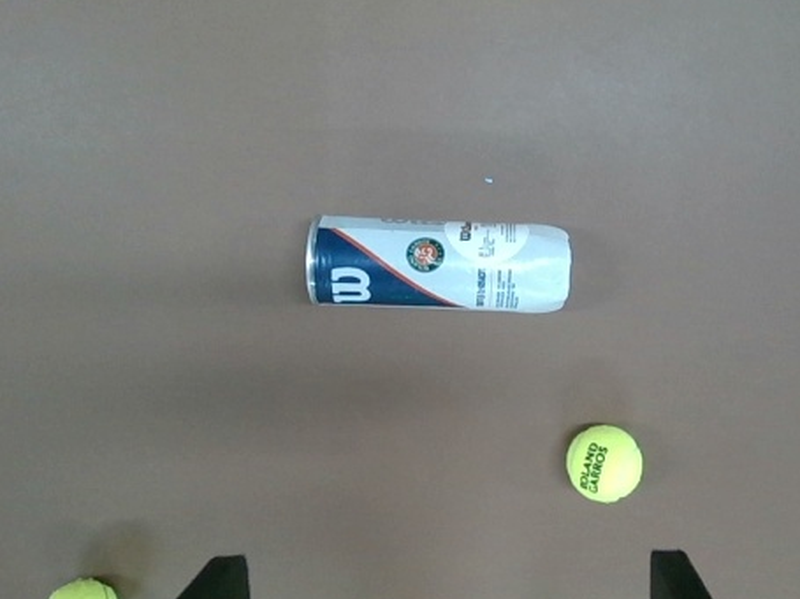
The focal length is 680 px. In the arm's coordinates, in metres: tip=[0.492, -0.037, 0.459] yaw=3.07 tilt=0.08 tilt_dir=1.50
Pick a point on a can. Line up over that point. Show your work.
Can: at (510, 267)
Going straight down, the gripper lands at: (478, 294)
Gap right in the image: about 0.026 m
Gap up in the image: about 0.022 m
Image right, in the arm's axes = (cos(yaw), sin(yaw)) = (cos(3.07), sin(3.07)) = (-0.997, 0.072)
Image up, in the arm's axes = (-sin(yaw), cos(yaw)) = (-0.072, -0.997)
Move = gap right * image right + gap up * image up = 0.026 * (-0.997, 0.072) + 0.022 * (-0.072, -0.997) = (-0.028, -0.020) m
Goal = tip + move = (0.492, -0.037) + (-0.028, -0.020) = (0.464, -0.057) m
Distance to move = sqrt((-0.028)^2 + (-0.020)^2) = 0.034 m
Lined up to begin with (within 0.02 m)? 0.034 >= 0.02, so no
